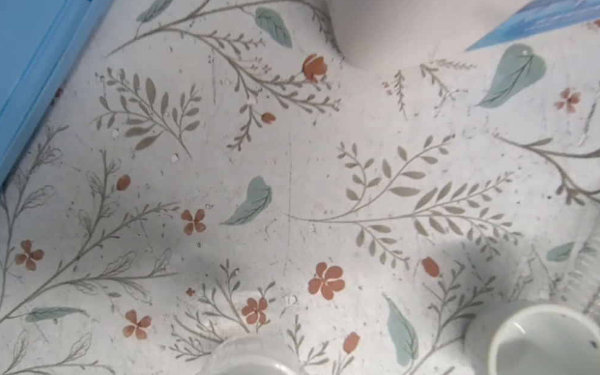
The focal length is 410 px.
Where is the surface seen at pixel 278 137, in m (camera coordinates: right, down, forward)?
(-0.012, -0.021, 0.197)

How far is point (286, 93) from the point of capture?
20.0 cm

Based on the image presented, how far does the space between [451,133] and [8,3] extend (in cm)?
21.7

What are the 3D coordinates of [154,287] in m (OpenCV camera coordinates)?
(-0.070, 0.045, 0.184)

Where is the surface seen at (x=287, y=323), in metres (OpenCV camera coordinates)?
(-0.007, 0.061, 0.189)

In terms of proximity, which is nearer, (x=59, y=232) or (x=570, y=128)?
(x=59, y=232)

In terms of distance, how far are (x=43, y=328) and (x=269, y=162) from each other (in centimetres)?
13.4

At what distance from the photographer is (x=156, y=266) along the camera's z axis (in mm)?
185

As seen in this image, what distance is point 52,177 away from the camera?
18.5 cm

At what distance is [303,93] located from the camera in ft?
0.657

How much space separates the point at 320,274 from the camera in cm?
19.2

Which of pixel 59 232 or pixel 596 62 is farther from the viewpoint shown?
pixel 596 62

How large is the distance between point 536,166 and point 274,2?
140mm

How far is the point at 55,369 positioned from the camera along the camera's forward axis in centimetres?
17.5

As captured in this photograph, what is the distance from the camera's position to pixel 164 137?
192mm

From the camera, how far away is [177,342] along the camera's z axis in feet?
0.600

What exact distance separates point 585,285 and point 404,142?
97mm

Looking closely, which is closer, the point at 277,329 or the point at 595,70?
the point at 277,329

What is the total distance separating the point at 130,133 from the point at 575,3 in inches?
7.12

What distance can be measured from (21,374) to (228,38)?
0.602 feet

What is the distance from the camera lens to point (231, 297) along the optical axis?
0.614 feet
